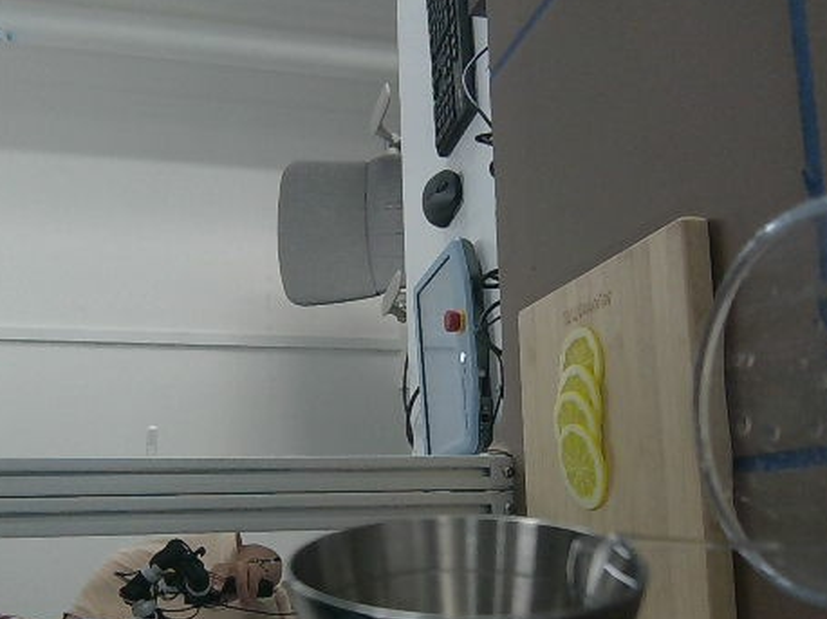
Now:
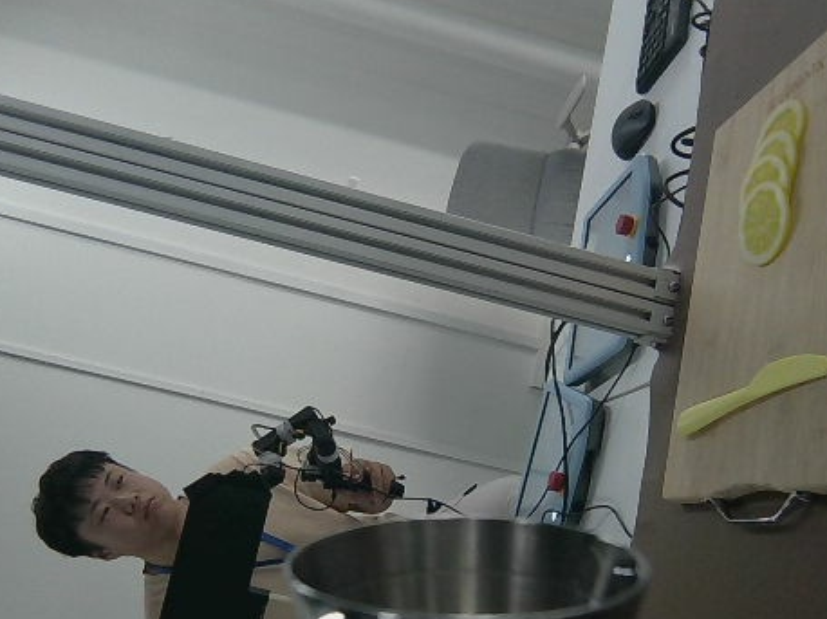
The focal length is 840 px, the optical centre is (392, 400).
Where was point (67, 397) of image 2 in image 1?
out of view
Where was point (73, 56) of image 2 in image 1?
out of view
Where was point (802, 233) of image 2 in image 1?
[620, 492]
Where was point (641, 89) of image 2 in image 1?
[443, 152]
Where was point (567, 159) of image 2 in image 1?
[389, 165]
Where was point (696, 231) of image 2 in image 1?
[519, 415]
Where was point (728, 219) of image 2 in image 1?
[547, 429]
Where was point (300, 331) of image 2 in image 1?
[155, 386]
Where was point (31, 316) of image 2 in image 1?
out of view
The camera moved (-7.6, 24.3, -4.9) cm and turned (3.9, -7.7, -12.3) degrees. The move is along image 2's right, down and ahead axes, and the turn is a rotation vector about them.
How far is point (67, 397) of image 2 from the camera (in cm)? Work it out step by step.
Same point in image 1: out of view, so can't triangulate
Estimated depth ≈ 258.0 cm
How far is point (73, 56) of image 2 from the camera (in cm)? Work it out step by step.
Same point in image 1: out of view, so can't triangulate
Estimated depth ≈ 277.4 cm
